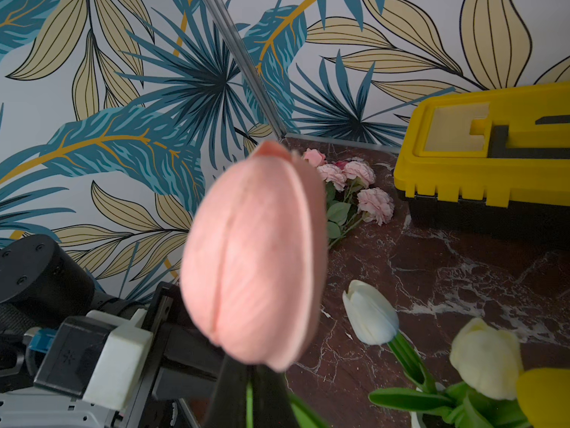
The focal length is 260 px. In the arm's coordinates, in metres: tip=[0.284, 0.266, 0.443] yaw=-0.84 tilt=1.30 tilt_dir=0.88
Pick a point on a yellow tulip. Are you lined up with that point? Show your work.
Yellow tulip: pixel (547, 393)
Spot straight below the gripper: (249, 342)
Error right in the image ≈ 0.111 m
Error up in the image ≈ -0.002 m
Image right, in the arm's axes = (cos(yaw), sin(yaw)) = (cos(-0.84), sin(-0.84)) = (0.667, -0.745)
Image up, in the arm's axes = (-sin(yaw), cos(yaw)) = (0.745, 0.667)
Move = error right × image right + error up × image up = 0.111 × (0.667, -0.745) + (-0.002) × (0.745, 0.667) = (0.073, -0.084) m
Target = tip + move = (0.284, 0.266) + (0.073, -0.084) = (0.357, 0.182) m
Distance to move = √(0.073² + (-0.084)²) = 0.111 m
Lined up (within 0.02 m)? 0.111 ≥ 0.02, so no
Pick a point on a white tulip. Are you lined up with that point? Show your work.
White tulip: pixel (372, 314)
Spot straight below the gripper: (249, 342)
Error right in the image ≈ 0.040 m
Error up in the image ≈ 0.049 m
Image right, in the arm's axes = (cos(yaw), sin(yaw)) = (cos(-0.84), sin(-0.84)) = (0.667, -0.745)
Image up, in the arm's axes = (-sin(yaw), cos(yaw)) = (0.745, 0.667)
Move = error right × image right + error up × image up = 0.040 × (0.667, -0.745) + 0.049 × (0.745, 0.667) = (0.063, 0.003) m
Target = tip + move = (0.284, 0.266) + (0.063, 0.003) = (0.347, 0.269) m
Distance to move = √(0.063² + 0.003²) = 0.063 m
Lined up (within 0.02 m)? 0.063 ≥ 0.02, so no
